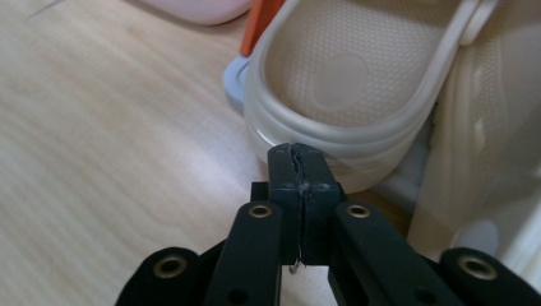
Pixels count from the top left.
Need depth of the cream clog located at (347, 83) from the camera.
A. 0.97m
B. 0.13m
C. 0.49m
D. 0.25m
B. 0.13m
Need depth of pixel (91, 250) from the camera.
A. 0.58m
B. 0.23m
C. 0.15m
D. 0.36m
C. 0.15m
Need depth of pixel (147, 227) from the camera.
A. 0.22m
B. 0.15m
B. 0.15m
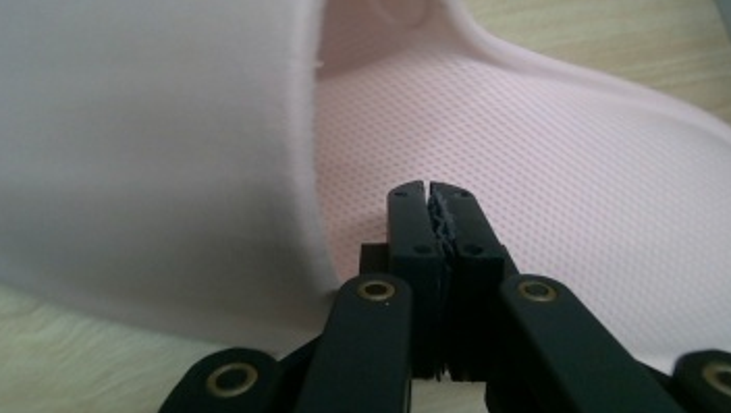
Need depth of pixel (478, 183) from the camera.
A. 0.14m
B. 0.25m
A. 0.14m
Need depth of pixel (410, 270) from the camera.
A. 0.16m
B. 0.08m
B. 0.08m
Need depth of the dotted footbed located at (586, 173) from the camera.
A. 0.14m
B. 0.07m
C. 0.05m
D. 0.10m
A. 0.14m
